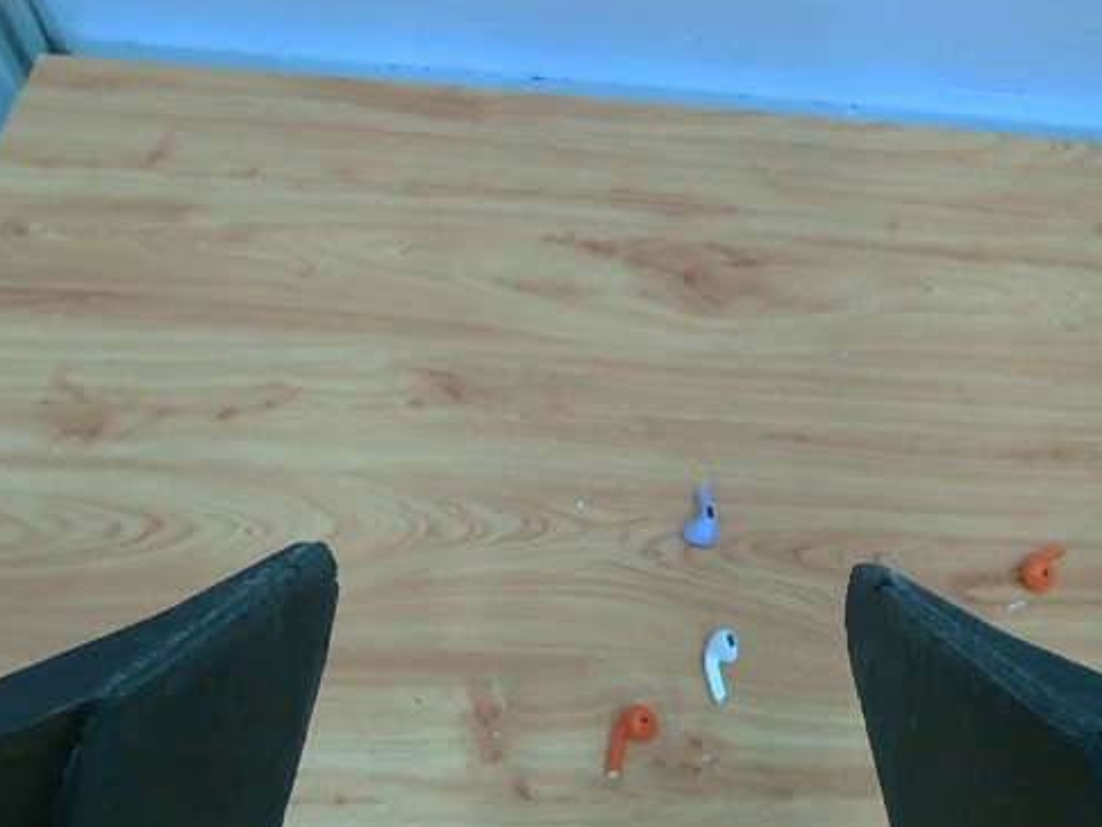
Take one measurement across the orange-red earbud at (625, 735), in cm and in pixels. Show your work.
Physical size ≈ 2.8 cm
Edge pixels: (607, 755), (651, 708)
Apparent size = sqrt((651 - 607)^2 + (755 - 708)^2) = 64 px
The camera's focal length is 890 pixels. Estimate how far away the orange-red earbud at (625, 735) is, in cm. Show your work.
Distance = focal length * physical size / apparent size = 890 * 2.8 / 64 = 38.9 cm
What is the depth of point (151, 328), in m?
0.479
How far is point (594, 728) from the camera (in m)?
0.393
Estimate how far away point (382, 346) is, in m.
0.485
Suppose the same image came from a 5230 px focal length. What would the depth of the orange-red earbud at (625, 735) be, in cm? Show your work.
Distance = focal length * physical size / apparent size = 5230 * 2.8 / 64 = 228.8 cm
